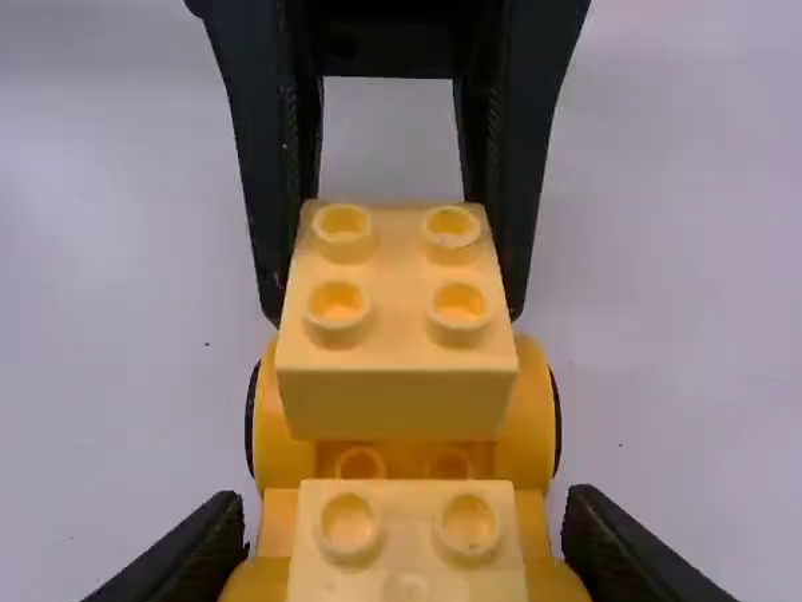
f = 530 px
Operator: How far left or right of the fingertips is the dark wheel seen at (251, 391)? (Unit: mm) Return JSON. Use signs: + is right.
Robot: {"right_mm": -30}
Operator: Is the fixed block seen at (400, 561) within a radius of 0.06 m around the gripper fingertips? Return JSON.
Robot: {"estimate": true}
